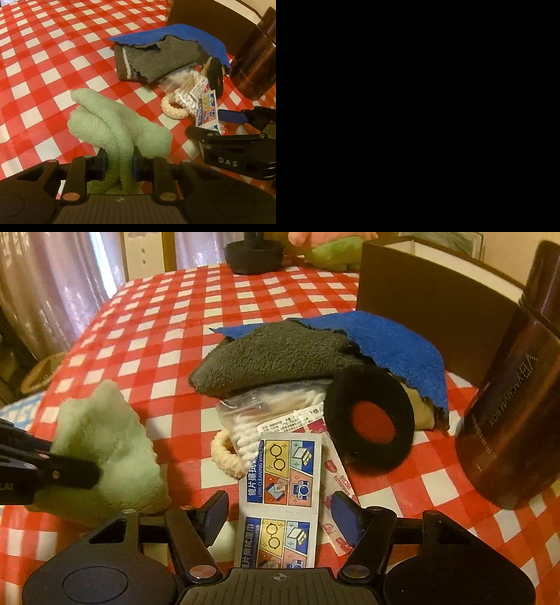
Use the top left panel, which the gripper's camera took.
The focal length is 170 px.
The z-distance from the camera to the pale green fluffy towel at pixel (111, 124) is 13 centimetres.
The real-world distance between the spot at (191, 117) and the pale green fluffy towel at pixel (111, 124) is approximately 16 centimetres.
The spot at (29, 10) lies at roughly 32 centimetres from the camera.
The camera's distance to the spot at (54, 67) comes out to 25 centimetres.
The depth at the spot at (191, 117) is 26 centimetres.
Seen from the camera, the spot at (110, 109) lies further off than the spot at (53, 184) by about 7 centimetres.
